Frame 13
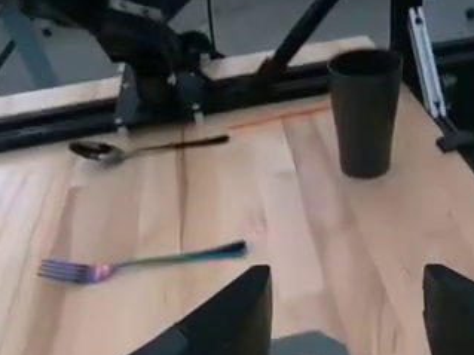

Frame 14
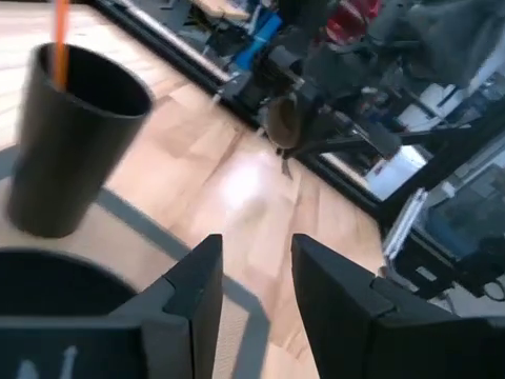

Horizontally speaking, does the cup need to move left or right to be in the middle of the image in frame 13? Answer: left
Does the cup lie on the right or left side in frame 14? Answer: left
